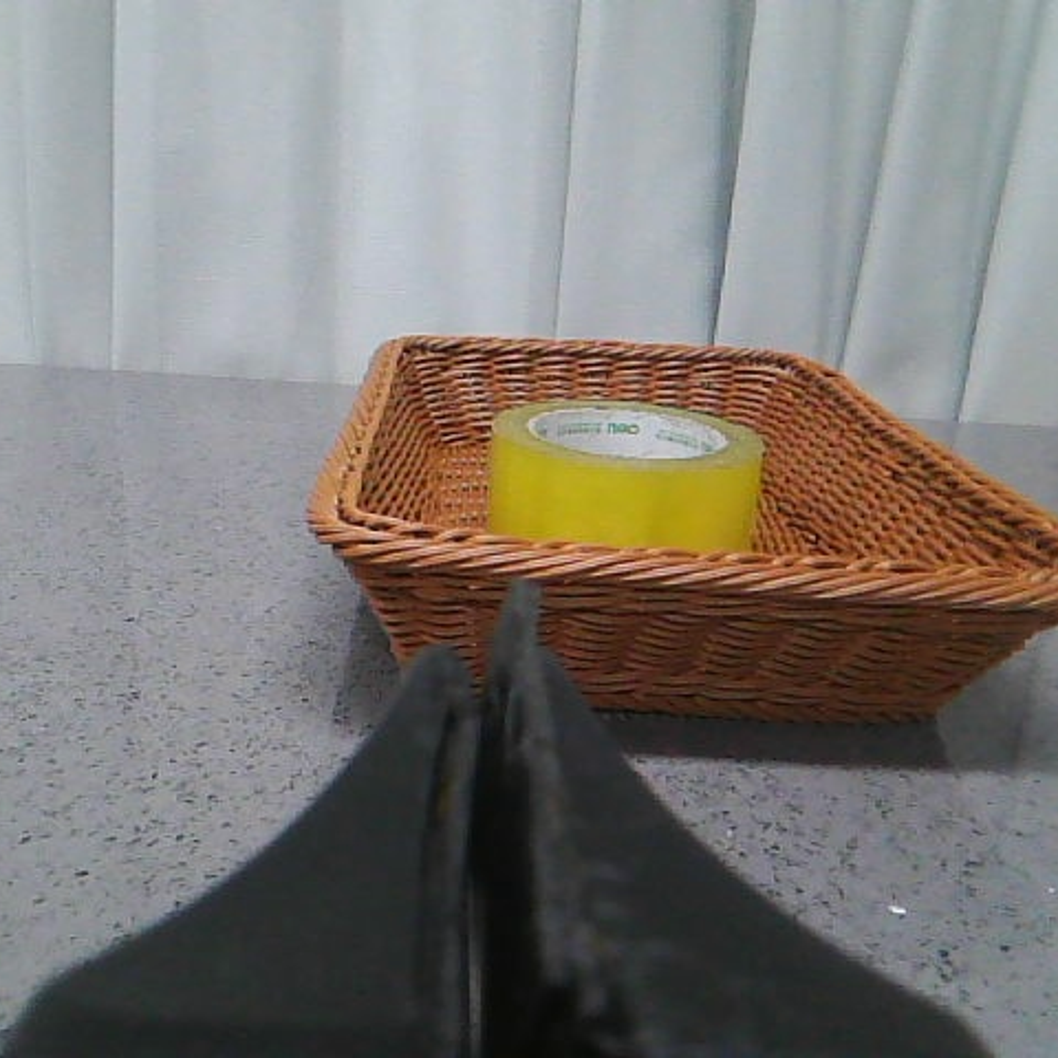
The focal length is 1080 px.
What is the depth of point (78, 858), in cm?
26.6
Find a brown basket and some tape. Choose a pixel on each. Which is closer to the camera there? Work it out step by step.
Brown basket: pixel (902, 571), depth ≈ 30.4 cm
Tape: pixel (594, 472), depth ≈ 39.5 cm
Depths: 30.4 < 39.5
Closer: brown basket
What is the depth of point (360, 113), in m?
0.727
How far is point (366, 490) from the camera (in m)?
0.378
